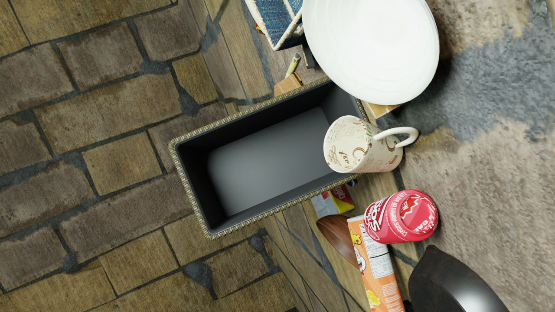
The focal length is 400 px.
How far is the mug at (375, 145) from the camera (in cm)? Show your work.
Opposite edges: (323, 139), (402, 155)
Physical size ≈ 11.5 cm
Size in pixels = √((402 − 323)² + (155 − 139)²) = 81 px
Distance from the camera = focal length × physical size / size in pixels = 400 × 11.5 / 81 = 56.8 cm
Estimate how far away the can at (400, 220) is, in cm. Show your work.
Opposite edges: (363, 217), (438, 217)
Physical size ≈ 11.7 cm
Size in pixels = 438 − 363 = 75 px
Distance from the camera = focal length × physical size / size in pixels = 400 × 11.7 / 75 = 62.4 cm
